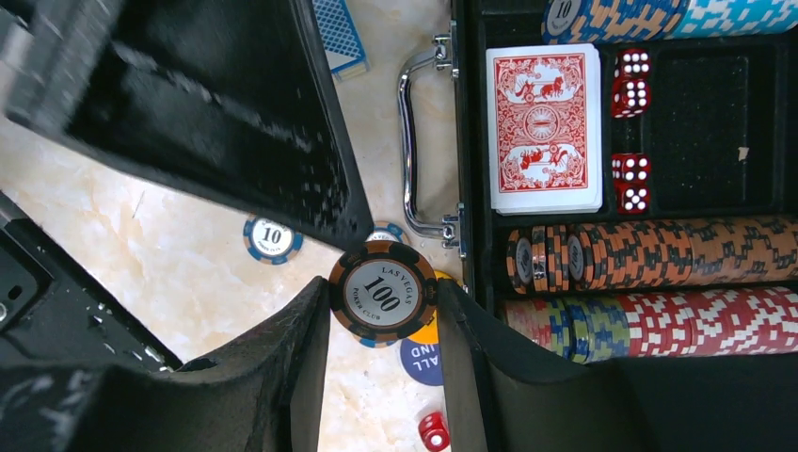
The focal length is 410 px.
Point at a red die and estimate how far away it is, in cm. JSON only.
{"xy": [632, 65], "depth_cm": 23.3}
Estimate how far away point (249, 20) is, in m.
0.092
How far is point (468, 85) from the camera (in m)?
0.230
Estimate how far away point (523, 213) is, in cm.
24.9
